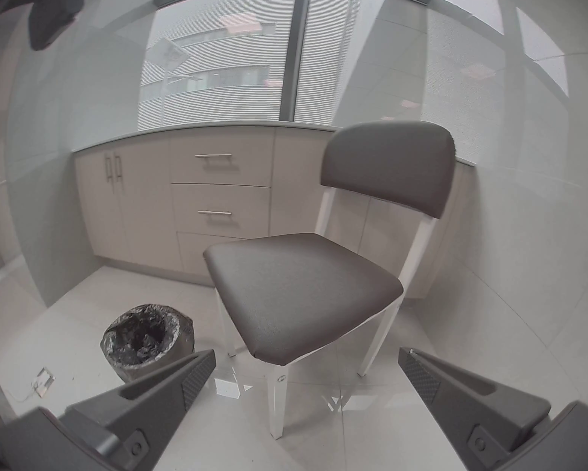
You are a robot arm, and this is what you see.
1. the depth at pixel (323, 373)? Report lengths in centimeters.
The depth is 59.5 cm.
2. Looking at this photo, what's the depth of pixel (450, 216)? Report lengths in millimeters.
Somewhere near 678 mm.
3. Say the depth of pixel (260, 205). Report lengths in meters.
Looks like 0.759 m.
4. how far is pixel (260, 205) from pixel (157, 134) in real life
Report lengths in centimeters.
roughly 55.0 cm
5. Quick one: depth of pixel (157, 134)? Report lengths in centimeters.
Somewhere near 68.2 cm.
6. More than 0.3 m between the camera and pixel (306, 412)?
yes
